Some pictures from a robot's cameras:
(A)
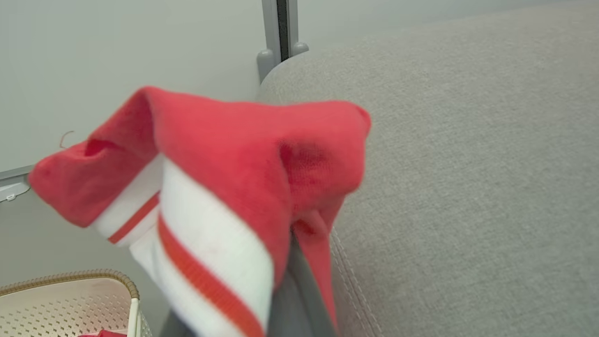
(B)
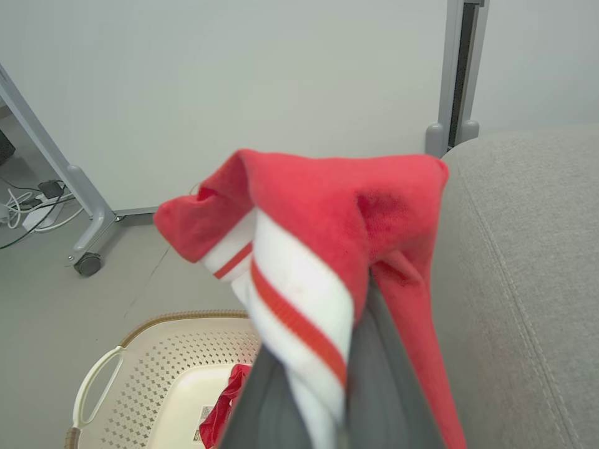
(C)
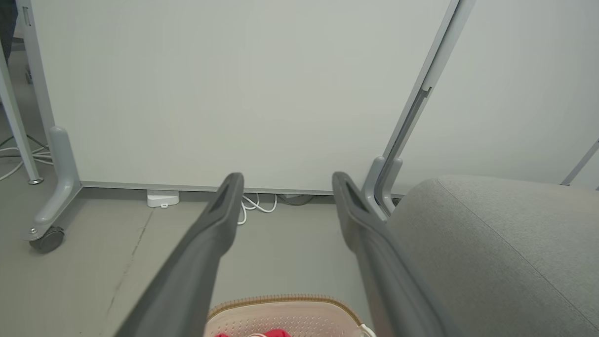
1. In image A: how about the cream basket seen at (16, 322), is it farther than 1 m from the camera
no
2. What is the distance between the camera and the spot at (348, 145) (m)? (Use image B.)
0.733 m
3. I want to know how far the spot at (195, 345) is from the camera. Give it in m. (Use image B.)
0.544 m
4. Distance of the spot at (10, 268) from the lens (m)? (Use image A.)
0.616 m
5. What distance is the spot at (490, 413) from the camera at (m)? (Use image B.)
0.210 m
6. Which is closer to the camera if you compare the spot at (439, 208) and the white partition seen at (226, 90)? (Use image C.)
the spot at (439, 208)
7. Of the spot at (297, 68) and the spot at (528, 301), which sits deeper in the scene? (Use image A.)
the spot at (297, 68)
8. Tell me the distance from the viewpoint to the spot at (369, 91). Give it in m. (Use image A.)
0.366 m
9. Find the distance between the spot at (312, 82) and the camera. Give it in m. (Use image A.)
0.411 m
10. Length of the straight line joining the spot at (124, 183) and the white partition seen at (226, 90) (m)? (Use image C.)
0.422 m
